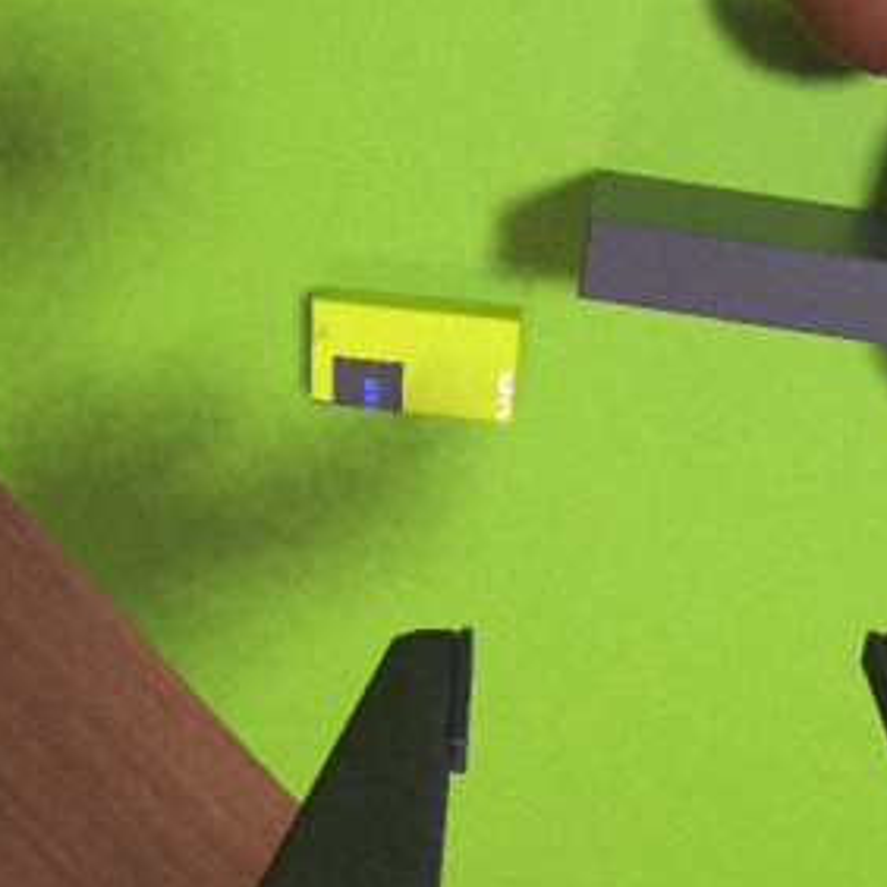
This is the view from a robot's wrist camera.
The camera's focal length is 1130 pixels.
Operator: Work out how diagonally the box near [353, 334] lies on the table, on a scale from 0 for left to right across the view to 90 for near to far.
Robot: 3 degrees
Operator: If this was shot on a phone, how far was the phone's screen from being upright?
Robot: 65 degrees
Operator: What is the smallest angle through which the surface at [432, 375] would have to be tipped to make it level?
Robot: 0 degrees
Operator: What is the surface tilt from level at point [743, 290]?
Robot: 0 degrees
